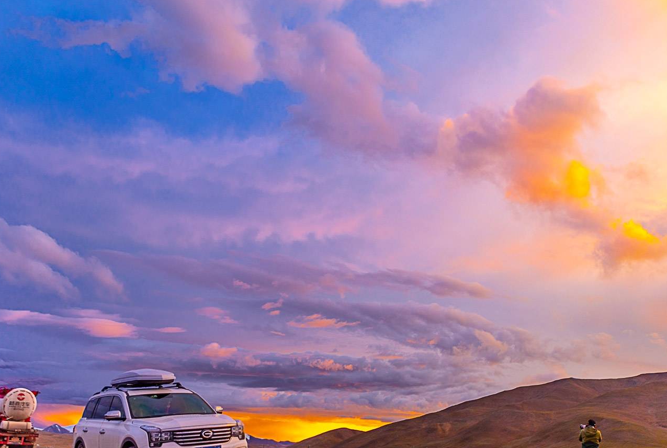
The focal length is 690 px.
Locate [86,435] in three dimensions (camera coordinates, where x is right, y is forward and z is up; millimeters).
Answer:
(-7402, 20044, -6357)

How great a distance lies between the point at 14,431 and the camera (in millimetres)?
50799

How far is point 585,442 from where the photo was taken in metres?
23.4

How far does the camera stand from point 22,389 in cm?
5151

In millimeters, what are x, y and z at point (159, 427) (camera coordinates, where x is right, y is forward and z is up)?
(-4333, 16762, -5095)

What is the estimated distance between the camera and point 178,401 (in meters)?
18.8

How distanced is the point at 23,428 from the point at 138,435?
40330mm

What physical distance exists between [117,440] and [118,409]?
937 mm

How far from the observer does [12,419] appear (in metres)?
51.1

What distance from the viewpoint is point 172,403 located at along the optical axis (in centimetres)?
1864

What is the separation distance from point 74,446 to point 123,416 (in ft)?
14.8

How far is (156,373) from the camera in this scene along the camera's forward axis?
19966mm

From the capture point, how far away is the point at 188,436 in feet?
55.6

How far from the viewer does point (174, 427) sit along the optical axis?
16.9 metres

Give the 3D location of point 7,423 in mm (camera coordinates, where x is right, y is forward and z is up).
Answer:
(-24767, 50581, -15200)

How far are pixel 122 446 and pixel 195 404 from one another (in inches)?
88.6

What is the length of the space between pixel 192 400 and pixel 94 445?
3.37 metres
